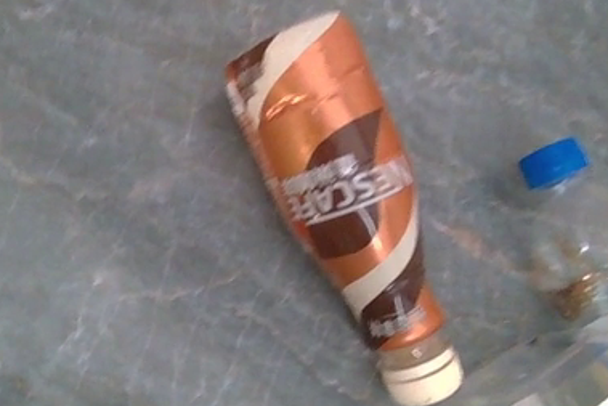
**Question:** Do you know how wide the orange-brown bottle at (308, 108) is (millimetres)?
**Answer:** 52 millimetres

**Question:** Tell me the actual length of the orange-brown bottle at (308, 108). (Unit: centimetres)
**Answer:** 16.3 centimetres

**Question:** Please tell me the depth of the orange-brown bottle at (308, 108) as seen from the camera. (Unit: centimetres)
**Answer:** 24.2 centimetres

